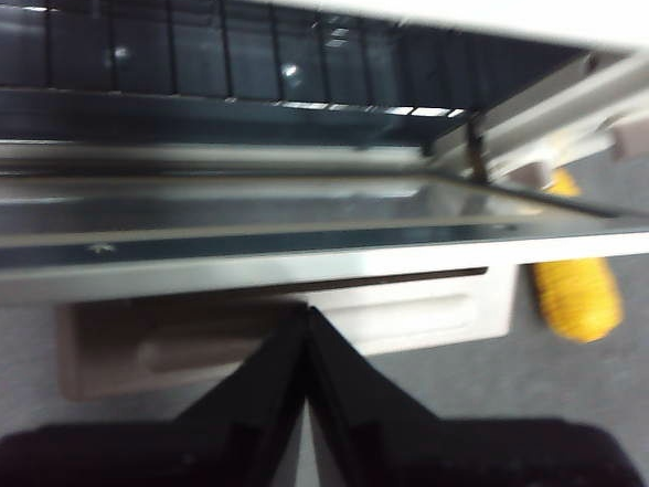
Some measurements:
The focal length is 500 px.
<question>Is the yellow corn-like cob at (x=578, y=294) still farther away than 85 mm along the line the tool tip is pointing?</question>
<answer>Yes.</answer>
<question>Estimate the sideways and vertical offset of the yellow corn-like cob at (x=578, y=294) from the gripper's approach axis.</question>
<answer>Go 7 in to the right and 4 in down.</answer>
